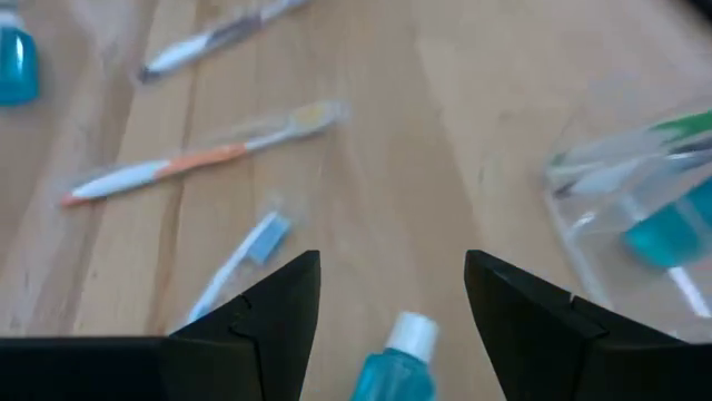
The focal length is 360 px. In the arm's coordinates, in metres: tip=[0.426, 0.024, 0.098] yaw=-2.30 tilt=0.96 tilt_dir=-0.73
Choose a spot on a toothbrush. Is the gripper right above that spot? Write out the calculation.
Toothbrush: pixel (309, 118)
Going straight down, the gripper lands at: (378, 340)
Offset right in the image ≈ -0.044 m
Offset up in the image ≈ 0.143 m
Image right, in the arm's axes = (cos(yaw), sin(yaw)) = (cos(-2.30), sin(-2.30)) = (-0.666, -0.746)
Image up, in the arm's axes = (-sin(yaw), cos(yaw)) = (0.746, -0.666)
Move = offset right × image right + offset up × image up = -0.044 × (-0.666, -0.746) + 0.143 × (0.746, -0.666) = (0.136, -0.062) m
Goal = tip + move = (0.426, 0.024) + (0.136, -0.062) = (0.562, -0.038) m
Distance to move = √(0.136² + (-0.062)²) = 0.149 m
Lined up (within 0.02 m)? 0.149 ≥ 0.02, so no
